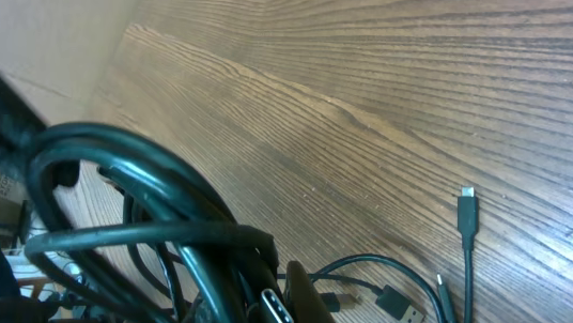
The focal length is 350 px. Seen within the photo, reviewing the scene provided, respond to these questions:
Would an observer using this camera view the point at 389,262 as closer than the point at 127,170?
No

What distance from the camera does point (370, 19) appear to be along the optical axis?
339 mm

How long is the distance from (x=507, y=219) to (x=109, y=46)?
0.853 metres

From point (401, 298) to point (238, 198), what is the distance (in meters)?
0.199

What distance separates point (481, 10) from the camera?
0.272 metres

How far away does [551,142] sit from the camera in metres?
0.221

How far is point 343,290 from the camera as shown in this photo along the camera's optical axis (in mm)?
279

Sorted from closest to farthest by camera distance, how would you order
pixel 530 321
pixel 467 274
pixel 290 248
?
pixel 530 321 → pixel 467 274 → pixel 290 248

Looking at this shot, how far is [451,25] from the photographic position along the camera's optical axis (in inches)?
11.18

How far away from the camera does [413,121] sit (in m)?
0.282

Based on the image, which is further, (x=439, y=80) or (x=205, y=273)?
(x=439, y=80)

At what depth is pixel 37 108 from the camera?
746mm

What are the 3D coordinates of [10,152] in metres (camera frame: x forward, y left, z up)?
(0.093, 0.077, 0.003)

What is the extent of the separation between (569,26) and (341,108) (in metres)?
0.171

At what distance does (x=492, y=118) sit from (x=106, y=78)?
2.600 ft

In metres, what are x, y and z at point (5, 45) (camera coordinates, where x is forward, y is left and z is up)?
(0.669, 0.572, 0.236)

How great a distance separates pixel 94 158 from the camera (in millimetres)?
88

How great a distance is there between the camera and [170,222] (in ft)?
0.266

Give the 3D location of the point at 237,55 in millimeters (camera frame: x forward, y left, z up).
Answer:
(466, 67, 145)

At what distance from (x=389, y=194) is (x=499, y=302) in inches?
3.85

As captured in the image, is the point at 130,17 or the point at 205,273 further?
the point at 130,17

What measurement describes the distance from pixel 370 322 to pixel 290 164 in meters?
0.159

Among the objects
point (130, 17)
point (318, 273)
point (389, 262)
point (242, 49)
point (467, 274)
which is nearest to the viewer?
point (467, 274)
